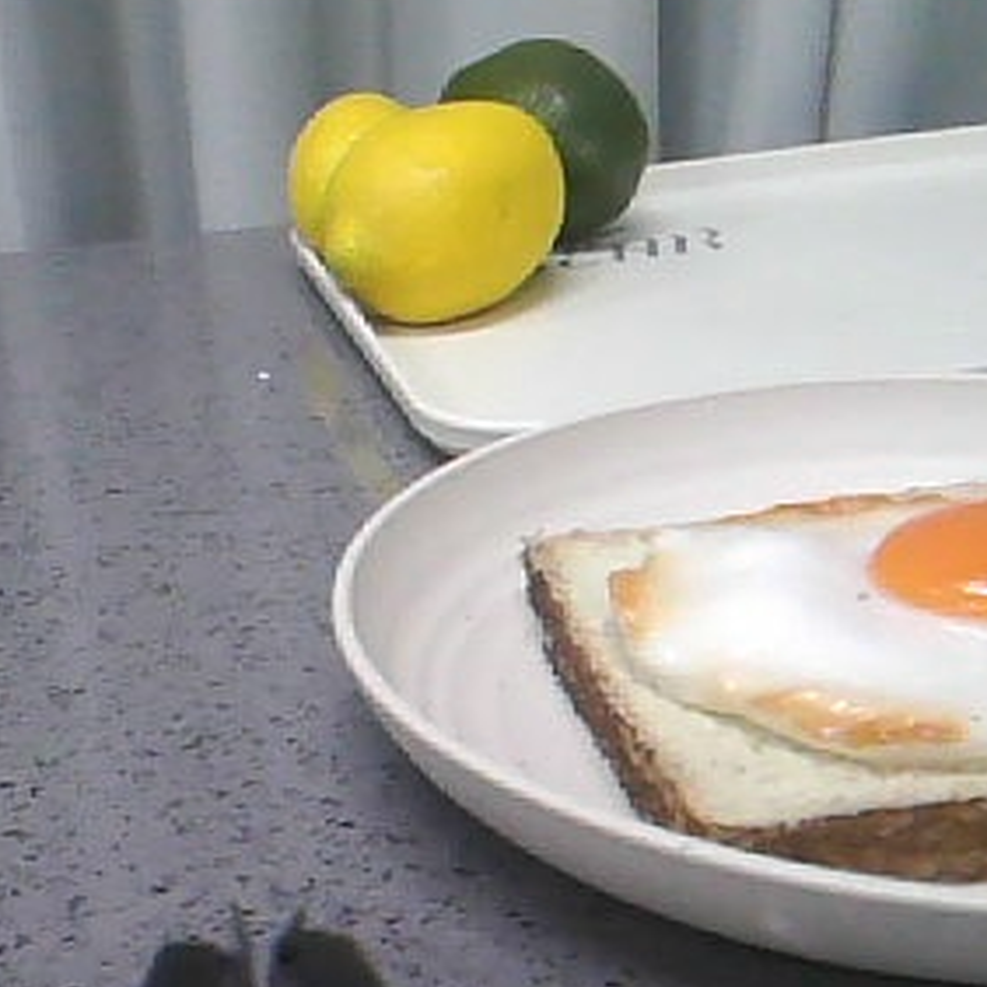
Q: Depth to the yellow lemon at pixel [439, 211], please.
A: It's roughly 49.8 centimetres from the lens.
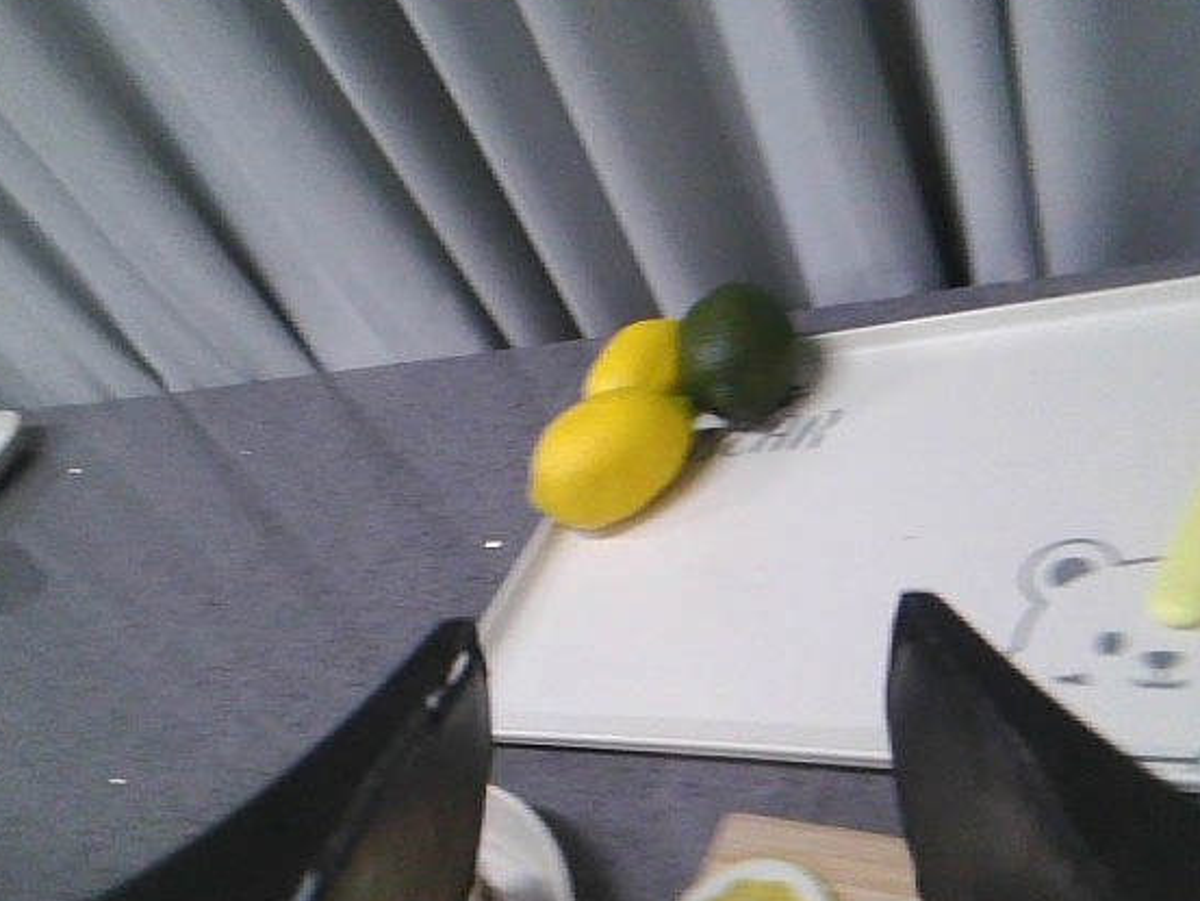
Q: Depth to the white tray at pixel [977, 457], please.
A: It's roughly 49.4 centimetres from the lens.
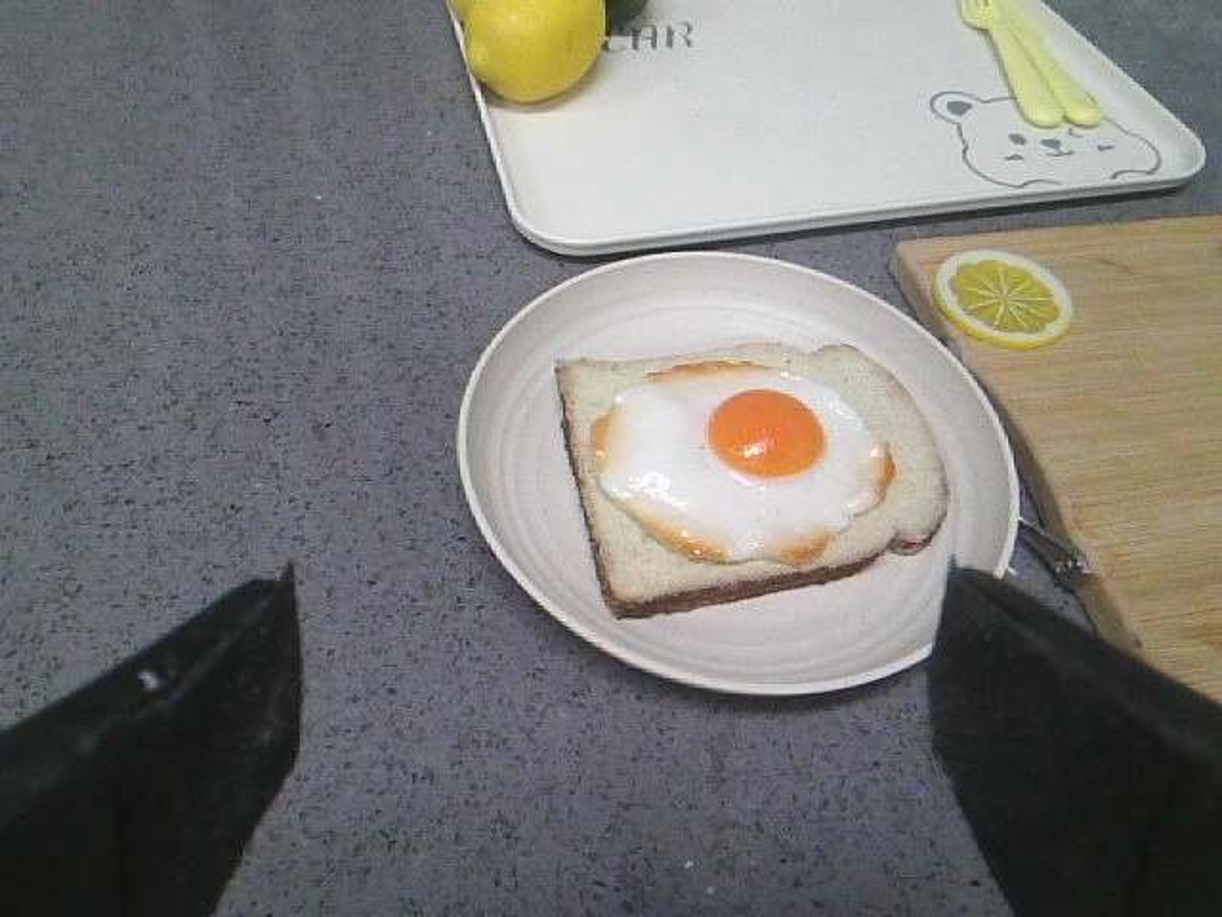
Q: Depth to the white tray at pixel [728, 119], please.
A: It's roughly 51.7 centimetres from the lens.
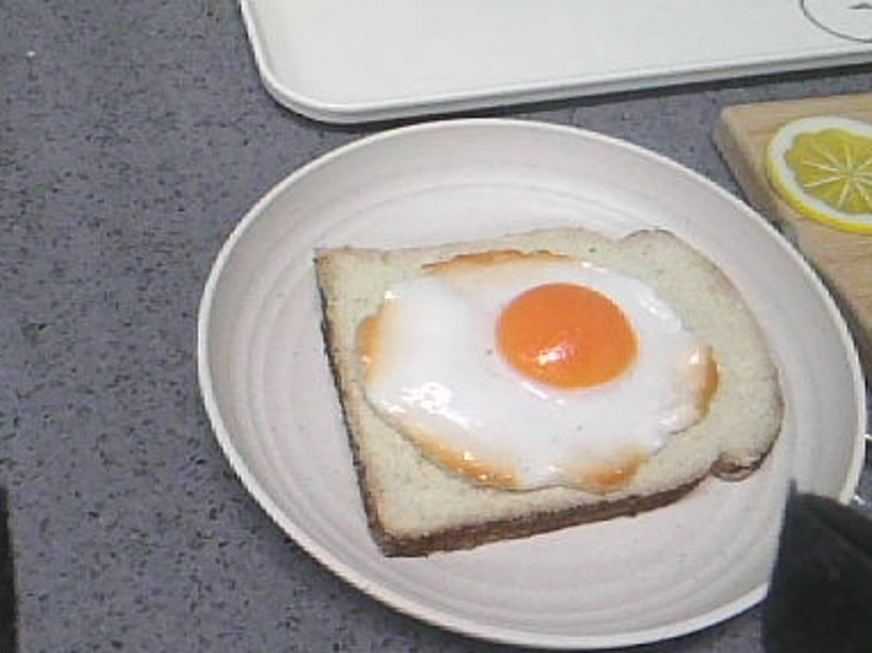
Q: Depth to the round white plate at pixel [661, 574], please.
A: It's roughly 31.0 centimetres from the lens.
